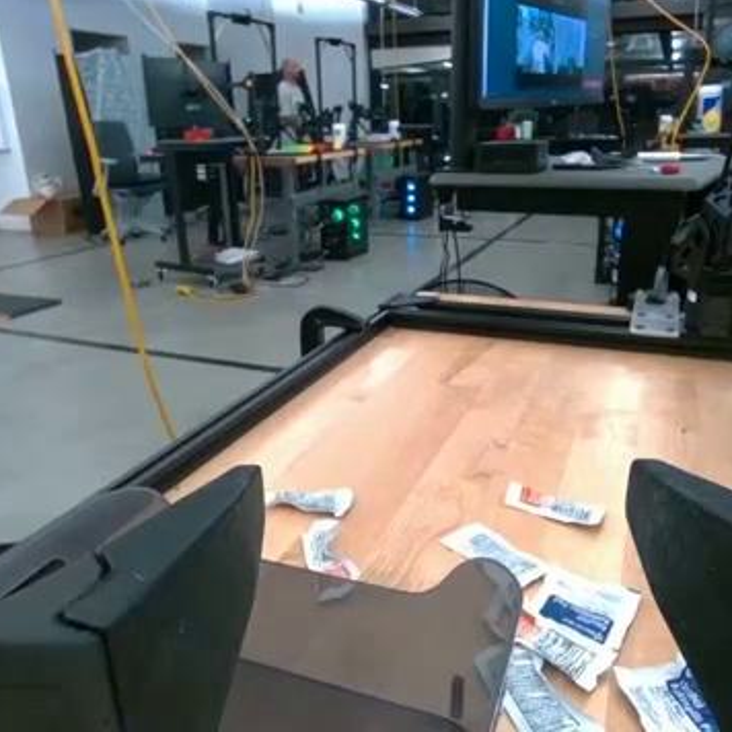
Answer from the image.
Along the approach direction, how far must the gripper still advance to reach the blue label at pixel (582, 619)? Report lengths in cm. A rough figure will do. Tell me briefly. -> Still 17 cm.
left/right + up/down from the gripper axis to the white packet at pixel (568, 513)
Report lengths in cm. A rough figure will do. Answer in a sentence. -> The gripper should go 11 cm to the right and 18 cm down.
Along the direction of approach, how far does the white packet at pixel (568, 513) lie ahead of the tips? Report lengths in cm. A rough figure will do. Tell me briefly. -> 27 cm ahead.
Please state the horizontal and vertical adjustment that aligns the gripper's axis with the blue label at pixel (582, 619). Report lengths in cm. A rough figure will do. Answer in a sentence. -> In the gripper's frame, pointing the fingers straight at the blue label at pixel (582, 619) calls for a shift of 9 cm to the right and 18 cm down.
